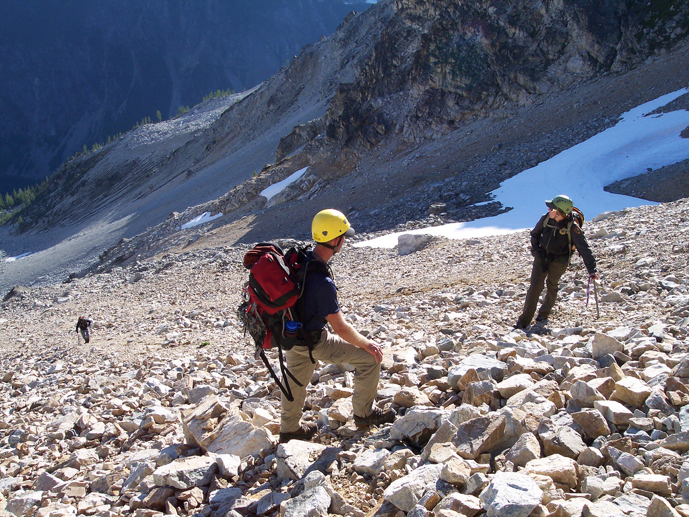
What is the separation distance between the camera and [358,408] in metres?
4.01

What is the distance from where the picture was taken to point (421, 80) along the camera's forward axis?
113ft

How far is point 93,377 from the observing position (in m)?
7.29

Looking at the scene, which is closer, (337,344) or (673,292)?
(337,344)

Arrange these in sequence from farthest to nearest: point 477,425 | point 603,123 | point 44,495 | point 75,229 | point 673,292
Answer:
point 75,229, point 603,123, point 673,292, point 44,495, point 477,425

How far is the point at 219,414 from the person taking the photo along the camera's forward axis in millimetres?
4452

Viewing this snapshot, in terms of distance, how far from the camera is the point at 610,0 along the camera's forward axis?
97.4ft

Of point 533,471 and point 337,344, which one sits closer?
point 533,471

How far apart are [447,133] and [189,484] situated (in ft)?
101

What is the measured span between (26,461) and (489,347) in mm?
4877

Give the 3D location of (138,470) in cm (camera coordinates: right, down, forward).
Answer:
(-169, 174, 381)

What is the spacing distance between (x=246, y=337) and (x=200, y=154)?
203 feet

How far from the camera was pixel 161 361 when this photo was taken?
7.70m

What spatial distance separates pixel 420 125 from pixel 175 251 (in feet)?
60.9

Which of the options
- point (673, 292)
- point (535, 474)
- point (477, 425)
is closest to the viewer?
point (535, 474)

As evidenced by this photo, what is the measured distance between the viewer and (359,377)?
3973 mm

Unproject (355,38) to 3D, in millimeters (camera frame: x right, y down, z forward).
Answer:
(1300, -26645, 56126)

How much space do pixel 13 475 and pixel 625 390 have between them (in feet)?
17.7

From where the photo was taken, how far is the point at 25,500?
3697 mm

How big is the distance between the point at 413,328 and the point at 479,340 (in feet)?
5.23

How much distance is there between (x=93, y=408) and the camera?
5.83 meters

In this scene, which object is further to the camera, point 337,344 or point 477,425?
point 337,344

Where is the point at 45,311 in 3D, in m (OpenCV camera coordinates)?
(-12.39, 2.18, 19.21)
